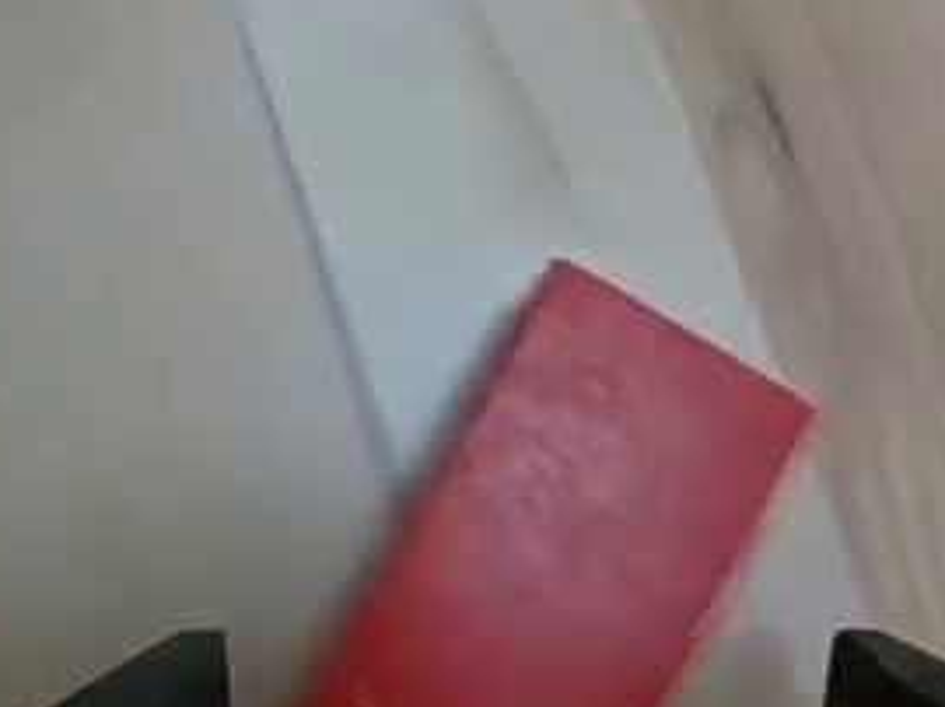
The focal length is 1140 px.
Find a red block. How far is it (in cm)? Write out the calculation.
Position in the image: (509, 656)
Edges: (393, 539), (671, 686)
Apparent span = √((671 − 393)² + (686 − 539)²) = 314 px
Actual span ≈ 2.9 cm
Depth = focal length × actual span ÷ apparent span = 1140 × 2.9 ÷ 314 = 10.5 cm
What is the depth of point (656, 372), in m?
0.106
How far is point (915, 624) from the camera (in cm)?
12.4
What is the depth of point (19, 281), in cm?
11.6
